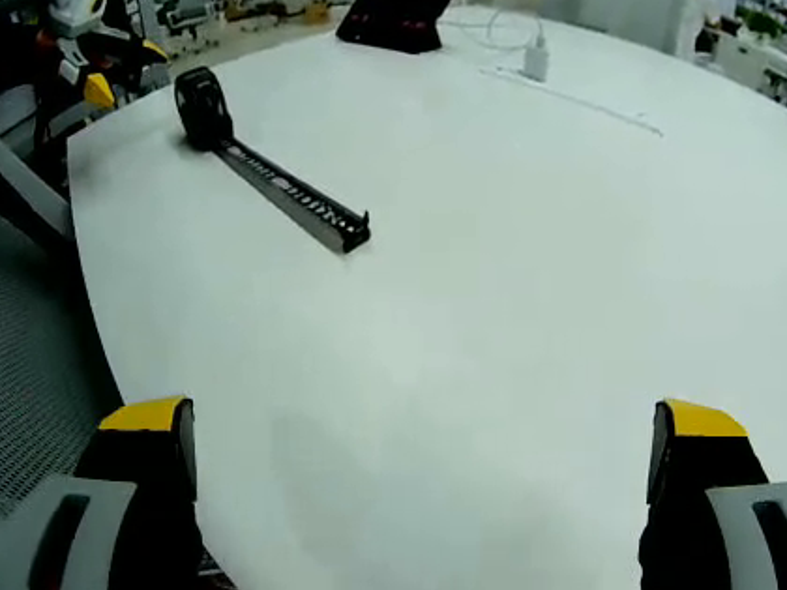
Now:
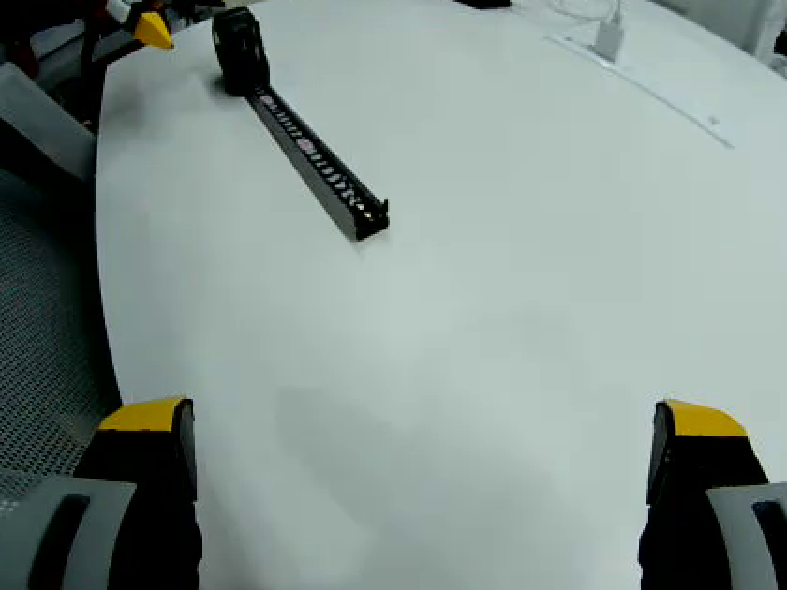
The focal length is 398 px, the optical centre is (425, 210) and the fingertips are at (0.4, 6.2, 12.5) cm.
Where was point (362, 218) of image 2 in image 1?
[346, 232]
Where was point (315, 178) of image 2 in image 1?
[295, 209]
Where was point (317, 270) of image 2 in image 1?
[306, 286]
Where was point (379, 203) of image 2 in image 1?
[359, 217]
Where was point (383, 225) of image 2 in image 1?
[366, 237]
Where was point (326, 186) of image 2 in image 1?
[307, 213]
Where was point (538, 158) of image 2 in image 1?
[491, 169]
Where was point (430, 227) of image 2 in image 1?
[406, 236]
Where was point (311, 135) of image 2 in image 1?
[285, 174]
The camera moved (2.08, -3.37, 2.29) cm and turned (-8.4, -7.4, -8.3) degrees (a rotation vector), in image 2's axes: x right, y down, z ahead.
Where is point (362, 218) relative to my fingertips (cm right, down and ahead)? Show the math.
Same point in image 1: (346, 232)
Lens distortion: small
Without the rotation = (346, 232) rotated by (8.4, 7.4, 8.3) degrees = (400, 166)
Disparity in y = 166 − 218 = -52 px
Pixels from centre = 166 − 210 = -44 px
Depth = (focal length × move down − pixels from centre × move ahead) / disparity = (398 × (-3.37) − (-44) × 2.29) / (-52) = (-1341.26 − (-100.76)) / (-52) = -1240.5 / (-52) = 23.9 cm
Right of the camera = (x − centre x) × depth / focal length = (362 − 425) × 23.9 / 398 = -3.8 cm
Down from the camera = (y − centre y) × depth / focal length = (218 − 210) × 23.9 / 398 = 0.5 cm
From the fingertips = (right, down, depth) − fingertips = (-3.8, 0.5, 23.9) − (0.4, 6.2, 12.5) = (-4.2, -5.7, 11.4) cm
Between the fingers? no
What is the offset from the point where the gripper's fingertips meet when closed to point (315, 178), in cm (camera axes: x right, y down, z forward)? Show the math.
Same point in image 1: (295, 209)
Lens distortion: small
Without the rotation = (295, 209) rotated by (8.4, 7.4, 8.3) degrees = (354, 136)
Disparity in y = 136 − 178 = -42 px
Pixels from centre = 136 − 210 = -74 px
Depth = (focal length × move down − pixels from centre × move ahead) / disparity = (398 × (-3.37) − (-74) × 2.29) / (-42) = (-1341.26 − (-169.46)) / (-42) = -1171.8 / (-42) = 27.9 cm
Right of the camera ≈ -7.9 cm
Down from the camera ≈ -2.3 cm
From the fingertips = (right, down, depth) − fingertips = (-7.9, -2.3, 27.9) − (0.4, 6.2, 12.5) = (-8.3, -8.5, 15.4) cm
Between the fingers? no
